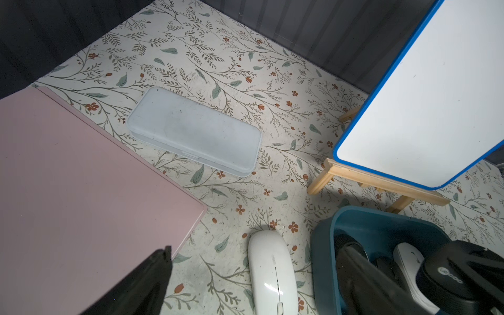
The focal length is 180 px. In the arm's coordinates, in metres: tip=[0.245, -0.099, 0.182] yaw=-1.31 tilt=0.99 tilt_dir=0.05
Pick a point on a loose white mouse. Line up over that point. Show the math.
Loose white mouse: at (272, 274)
Spot straight below the gripper: (213, 258)
Gap right in the picture ≈ 0.073 m
Gap up in the picture ≈ -0.018 m
Picture right, in the arm's axes = (cos(yaw), sin(yaw)) = (cos(-1.31), sin(-1.31)) = (0.258, -0.966)
Picture up, in the arm's axes = (-sin(yaw), cos(yaw)) = (0.966, 0.258)
Move = gap right × picture right + gap up × picture up = 0.073 × (0.258, -0.966) + (-0.018) × (0.966, 0.258) = (0.001, -0.075) m
New position = tip + move = (0.245, -0.099) + (0.001, -0.075) = (0.246, -0.174) m
Distance to move = √(0.001² + (-0.075)²) = 0.075 m
Already lined up (within 0.02 m)? 0.075 ≥ 0.02, so no
